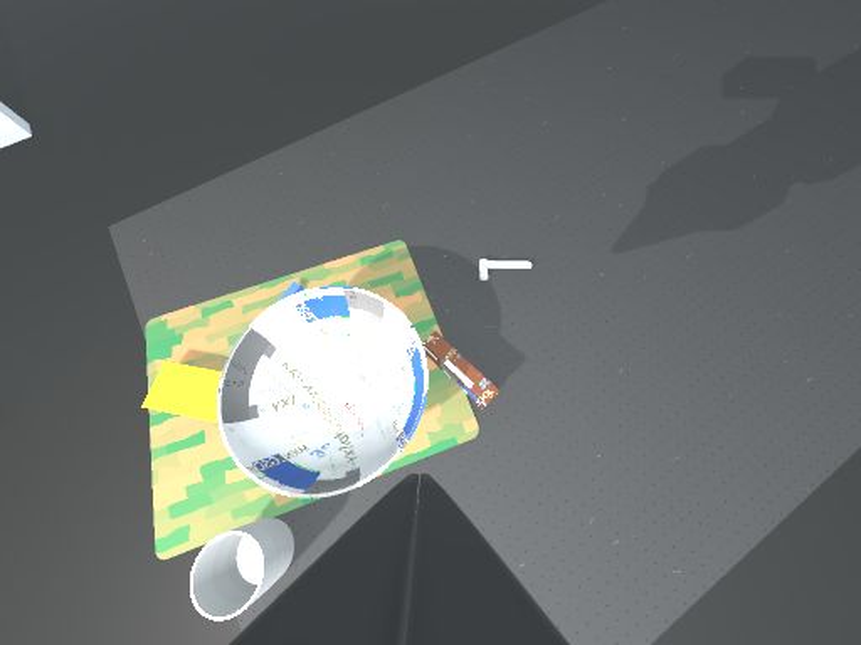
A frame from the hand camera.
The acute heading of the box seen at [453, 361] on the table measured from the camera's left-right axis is 45 deg.
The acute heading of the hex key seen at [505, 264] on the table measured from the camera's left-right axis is 3 deg.
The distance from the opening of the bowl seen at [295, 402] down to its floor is 8.1 cm.
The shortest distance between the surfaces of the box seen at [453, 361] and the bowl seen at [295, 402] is 1.7 cm.
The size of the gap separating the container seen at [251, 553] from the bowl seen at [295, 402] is 4.4 cm.
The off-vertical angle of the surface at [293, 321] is 22 deg.
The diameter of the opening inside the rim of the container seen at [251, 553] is 5.0 cm.
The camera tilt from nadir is 21 deg.
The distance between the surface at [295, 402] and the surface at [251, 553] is 13.3 cm.
